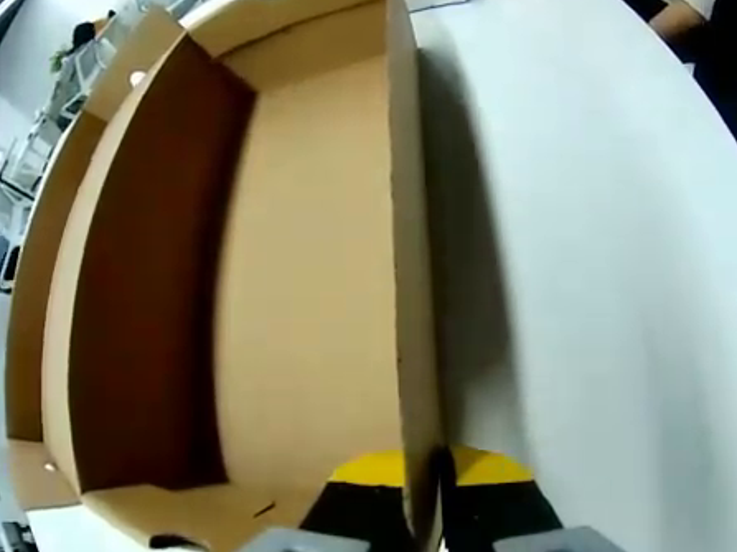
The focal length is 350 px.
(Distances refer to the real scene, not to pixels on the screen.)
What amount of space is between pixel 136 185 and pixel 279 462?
0.584 feet

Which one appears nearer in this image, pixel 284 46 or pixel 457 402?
pixel 457 402

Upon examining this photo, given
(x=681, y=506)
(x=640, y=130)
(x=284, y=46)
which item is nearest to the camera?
(x=681, y=506)

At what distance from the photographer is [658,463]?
10.1cm

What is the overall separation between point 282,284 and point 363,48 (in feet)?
0.584

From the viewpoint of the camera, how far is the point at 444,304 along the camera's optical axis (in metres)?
0.160

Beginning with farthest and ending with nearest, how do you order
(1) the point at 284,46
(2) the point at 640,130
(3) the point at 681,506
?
(1) the point at 284,46, (2) the point at 640,130, (3) the point at 681,506

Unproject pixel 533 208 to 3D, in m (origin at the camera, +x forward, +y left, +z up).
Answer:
(0.159, -0.082, 0.035)

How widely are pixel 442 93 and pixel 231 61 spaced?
173 millimetres

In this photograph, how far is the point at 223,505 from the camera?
0.128 m

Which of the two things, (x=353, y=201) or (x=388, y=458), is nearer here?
(x=388, y=458)

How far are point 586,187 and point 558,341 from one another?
0.276 feet

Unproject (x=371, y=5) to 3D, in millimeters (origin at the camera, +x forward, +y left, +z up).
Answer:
(183, 6, 182)

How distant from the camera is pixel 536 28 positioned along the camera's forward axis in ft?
0.645

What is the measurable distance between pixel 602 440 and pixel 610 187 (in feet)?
0.425

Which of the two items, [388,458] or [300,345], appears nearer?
[388,458]

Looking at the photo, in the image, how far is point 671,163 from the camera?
5.41 inches

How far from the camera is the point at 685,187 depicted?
0.131m

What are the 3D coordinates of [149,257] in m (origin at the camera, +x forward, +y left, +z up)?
(0.178, 0.132, 0.013)

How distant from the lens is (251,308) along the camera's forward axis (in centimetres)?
19.5

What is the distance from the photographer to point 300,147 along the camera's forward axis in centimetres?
21.7

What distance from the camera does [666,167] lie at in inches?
5.43

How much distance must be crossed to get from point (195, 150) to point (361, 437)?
21.3 cm
